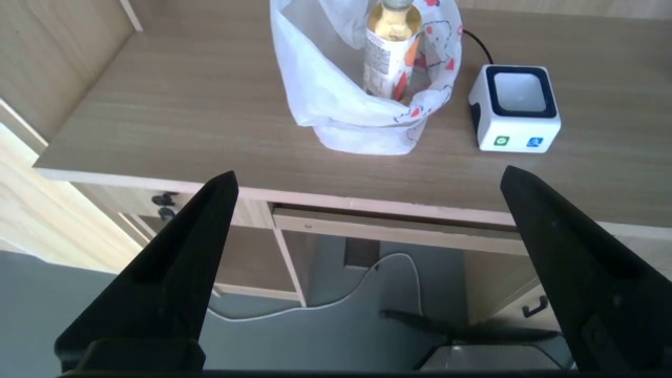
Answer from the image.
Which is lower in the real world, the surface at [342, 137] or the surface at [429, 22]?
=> The surface at [342, 137]
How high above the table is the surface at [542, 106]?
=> 5.8 cm
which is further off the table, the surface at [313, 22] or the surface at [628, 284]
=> The surface at [628, 284]
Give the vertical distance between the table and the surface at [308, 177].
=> 0.0 cm
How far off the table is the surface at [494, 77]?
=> 6.5 cm
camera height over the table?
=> 37.8 cm
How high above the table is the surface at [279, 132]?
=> 0.0 cm
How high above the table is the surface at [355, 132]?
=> 5.6 cm
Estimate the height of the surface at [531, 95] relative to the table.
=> 6.0 cm
